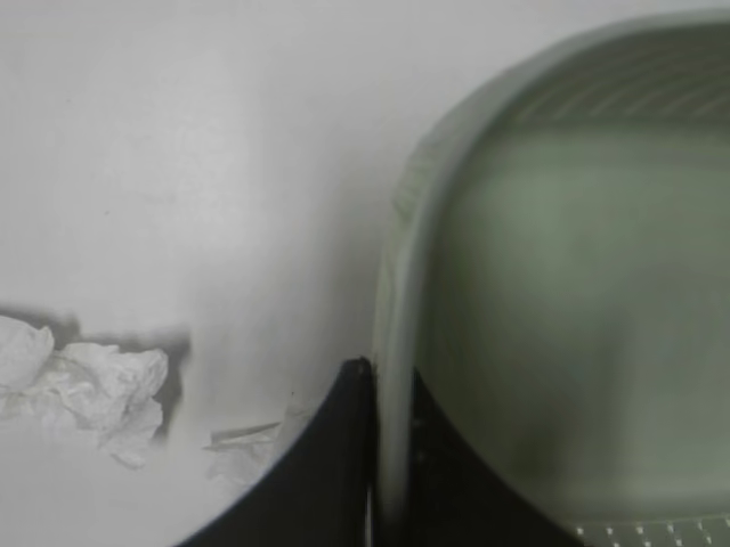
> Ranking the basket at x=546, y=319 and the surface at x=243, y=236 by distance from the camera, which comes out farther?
The surface at x=243, y=236 is the more distant one.
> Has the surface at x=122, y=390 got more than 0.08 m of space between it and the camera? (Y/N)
Y
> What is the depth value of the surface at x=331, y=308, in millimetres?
Somewhere near 219 mm.
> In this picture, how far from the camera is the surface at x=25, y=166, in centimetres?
Roughly 19.9 cm.
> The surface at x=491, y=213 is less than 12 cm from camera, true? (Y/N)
N
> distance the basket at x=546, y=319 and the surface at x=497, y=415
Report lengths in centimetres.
Approximately 3.2 cm.
